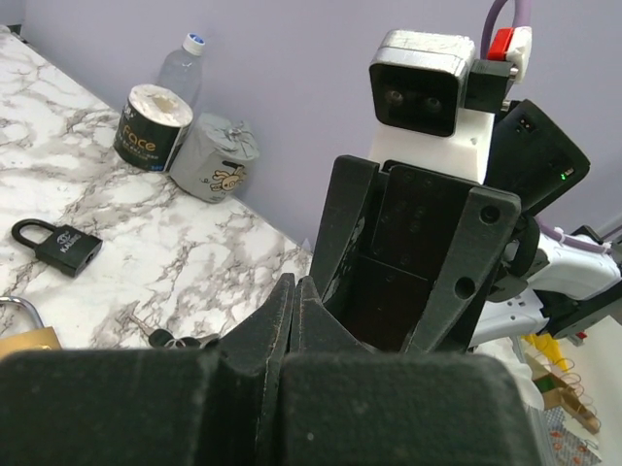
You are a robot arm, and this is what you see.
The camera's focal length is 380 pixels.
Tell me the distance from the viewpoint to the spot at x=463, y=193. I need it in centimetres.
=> 17.7 centimetres
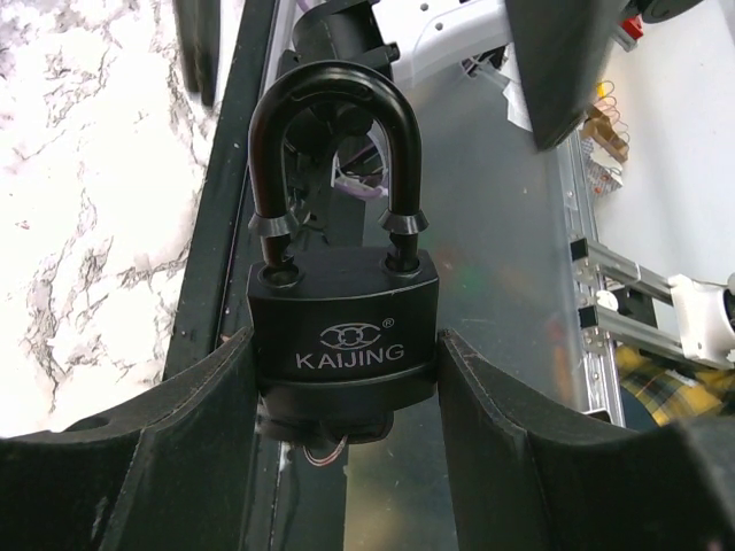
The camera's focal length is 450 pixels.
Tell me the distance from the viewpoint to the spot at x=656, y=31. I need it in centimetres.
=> 239.3 centimetres
